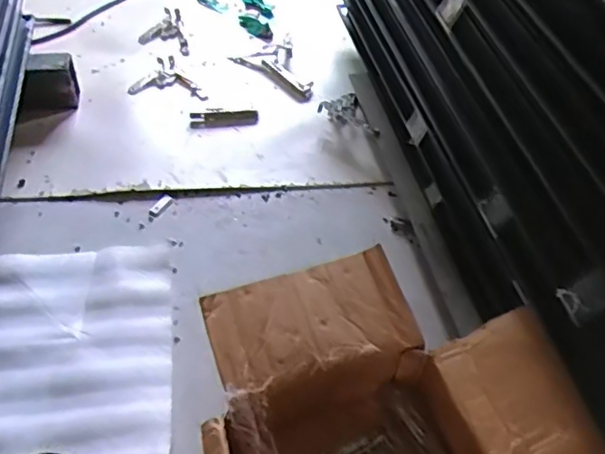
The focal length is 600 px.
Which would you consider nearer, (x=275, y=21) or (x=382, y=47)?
(x=382, y=47)

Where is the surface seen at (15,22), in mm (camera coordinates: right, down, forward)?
(-531, -379, 1103)

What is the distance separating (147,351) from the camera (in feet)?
3.019

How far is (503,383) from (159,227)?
63.4cm

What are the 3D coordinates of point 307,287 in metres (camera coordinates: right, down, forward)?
(0.006, 0.080, 0.801)

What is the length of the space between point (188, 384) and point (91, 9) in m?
1.032

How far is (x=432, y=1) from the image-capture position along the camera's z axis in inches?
34.51

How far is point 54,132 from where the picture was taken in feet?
4.037

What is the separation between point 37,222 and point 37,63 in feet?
1.139

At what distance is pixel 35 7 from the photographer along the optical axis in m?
1.369

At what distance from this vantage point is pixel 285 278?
2.652ft

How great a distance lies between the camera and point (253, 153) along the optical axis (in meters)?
1.201

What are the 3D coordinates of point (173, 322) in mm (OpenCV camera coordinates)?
(-206, 152, 960)

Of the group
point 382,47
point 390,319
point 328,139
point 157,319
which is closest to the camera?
point 390,319

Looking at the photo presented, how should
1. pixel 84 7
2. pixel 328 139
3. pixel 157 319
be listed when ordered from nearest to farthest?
1. pixel 157 319
2. pixel 328 139
3. pixel 84 7

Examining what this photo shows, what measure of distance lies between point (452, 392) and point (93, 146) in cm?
80.7

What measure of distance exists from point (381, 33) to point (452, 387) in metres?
0.654

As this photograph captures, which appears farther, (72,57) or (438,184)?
(72,57)

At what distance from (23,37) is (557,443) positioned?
3.692ft

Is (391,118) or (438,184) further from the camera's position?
(391,118)

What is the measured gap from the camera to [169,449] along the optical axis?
807 millimetres

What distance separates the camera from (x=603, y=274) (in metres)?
0.596

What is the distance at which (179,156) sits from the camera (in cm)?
118.1
